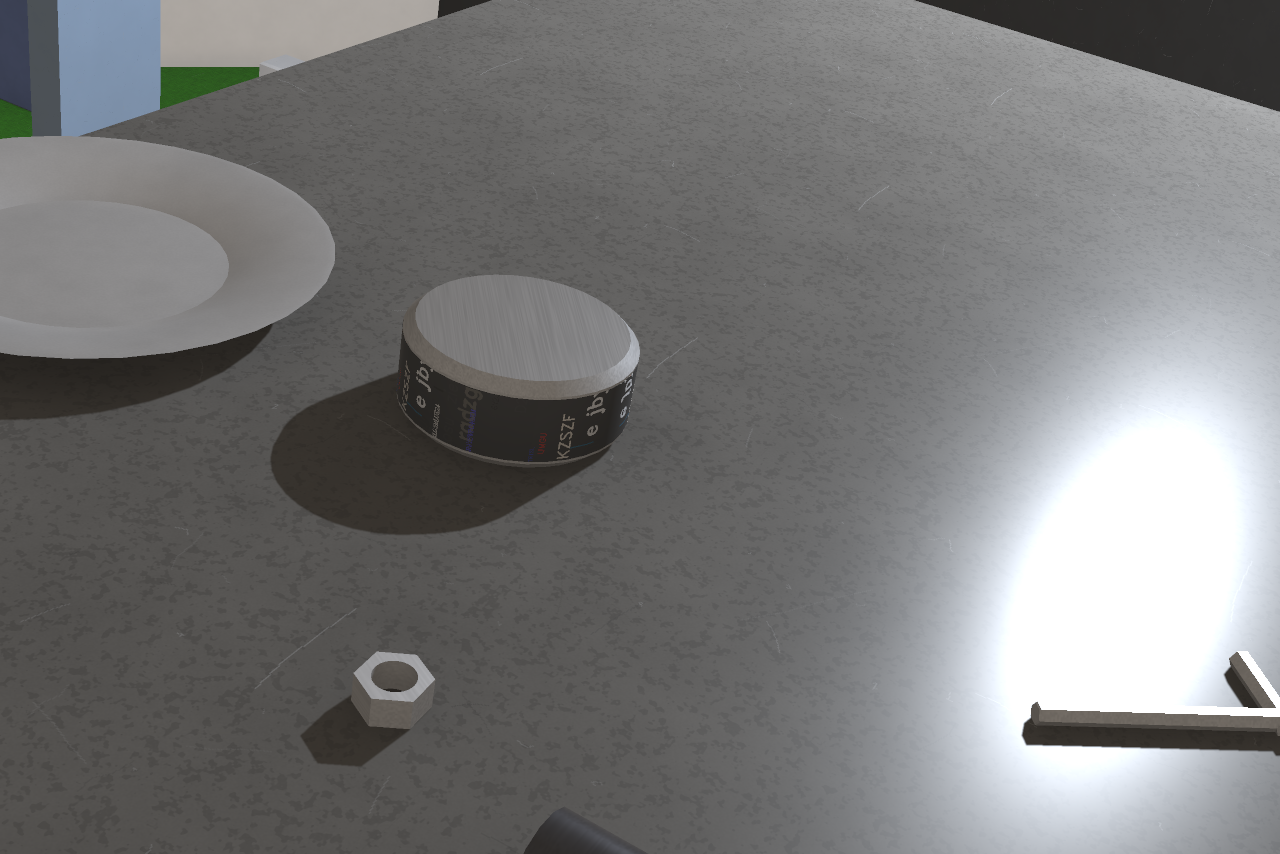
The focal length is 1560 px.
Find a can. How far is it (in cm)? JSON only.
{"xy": [516, 370], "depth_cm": 52.7}
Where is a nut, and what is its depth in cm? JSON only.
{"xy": [392, 677], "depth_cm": 43.5}
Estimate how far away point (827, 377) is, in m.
0.63
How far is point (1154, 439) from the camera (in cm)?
63.5
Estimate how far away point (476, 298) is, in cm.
56.7
